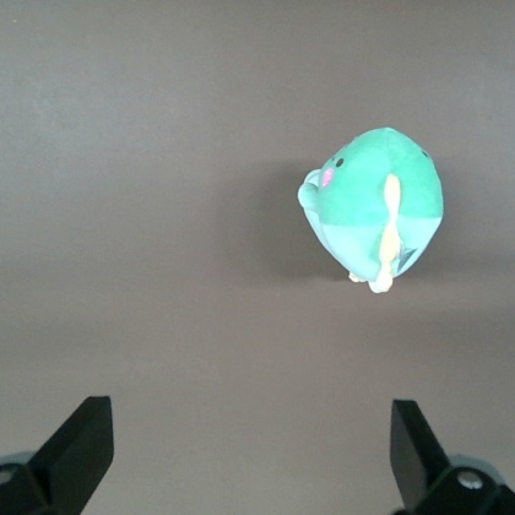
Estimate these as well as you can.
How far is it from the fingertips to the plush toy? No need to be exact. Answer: 23 centimeters
